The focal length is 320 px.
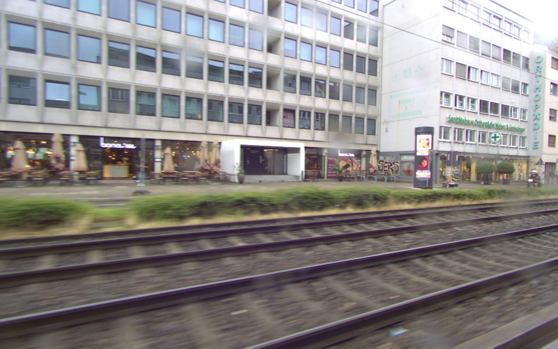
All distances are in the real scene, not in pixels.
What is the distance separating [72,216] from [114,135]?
18.8 metres

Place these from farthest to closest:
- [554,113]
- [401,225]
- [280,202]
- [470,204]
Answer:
1. [554,113]
2. [470,204]
3. [280,202]
4. [401,225]

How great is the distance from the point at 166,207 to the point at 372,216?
5.90 m

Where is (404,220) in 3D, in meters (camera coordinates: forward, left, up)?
(9.78, -3.89, -1.37)

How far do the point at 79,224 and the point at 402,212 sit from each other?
8990 mm

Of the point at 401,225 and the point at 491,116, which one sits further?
the point at 491,116

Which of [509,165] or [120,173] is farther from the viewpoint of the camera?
[509,165]

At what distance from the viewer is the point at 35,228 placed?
21.9 ft

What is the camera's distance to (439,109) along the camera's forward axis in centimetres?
3162

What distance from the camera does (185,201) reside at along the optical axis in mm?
8041

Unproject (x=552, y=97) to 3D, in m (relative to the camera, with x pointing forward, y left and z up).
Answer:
(41.29, -36.09, 9.79)

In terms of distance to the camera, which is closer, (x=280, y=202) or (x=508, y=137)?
(x=280, y=202)

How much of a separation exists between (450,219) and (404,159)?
25.7 m

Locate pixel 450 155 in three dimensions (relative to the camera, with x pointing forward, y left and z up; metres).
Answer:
(26.68, -14.55, 1.58)

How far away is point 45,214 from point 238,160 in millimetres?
18389

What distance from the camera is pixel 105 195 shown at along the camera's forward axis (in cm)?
1397

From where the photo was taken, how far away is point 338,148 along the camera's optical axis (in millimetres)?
34960

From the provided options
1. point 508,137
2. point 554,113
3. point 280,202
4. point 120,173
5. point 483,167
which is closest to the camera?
point 280,202

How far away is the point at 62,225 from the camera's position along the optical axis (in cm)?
698

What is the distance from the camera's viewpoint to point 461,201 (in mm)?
13676

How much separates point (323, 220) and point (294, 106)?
22.7m

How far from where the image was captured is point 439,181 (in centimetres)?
3175

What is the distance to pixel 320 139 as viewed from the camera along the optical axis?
3308 cm
